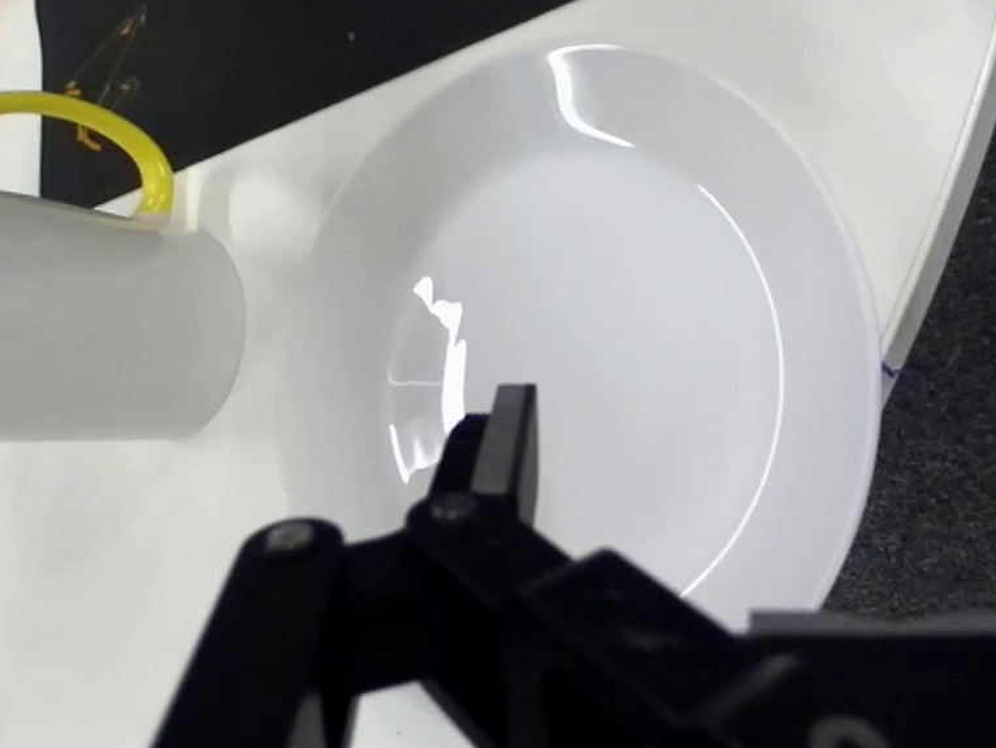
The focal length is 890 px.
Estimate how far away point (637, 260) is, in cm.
24.9
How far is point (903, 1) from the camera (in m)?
0.218
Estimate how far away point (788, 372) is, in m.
0.223
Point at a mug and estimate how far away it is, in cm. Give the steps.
Location: (76, 315)
Edge pixels: (30, 91), (36, 440)
Span in the image = sqrt((36 - 30)^2 + (440 - 91)^2) = 349 px
True span ≈ 11.6 cm
Depth = focal length * true span / span in the image = 890 * 11.6 / 349 = 29.6 cm
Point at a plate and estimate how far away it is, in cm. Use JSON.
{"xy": [615, 269], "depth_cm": 25.2}
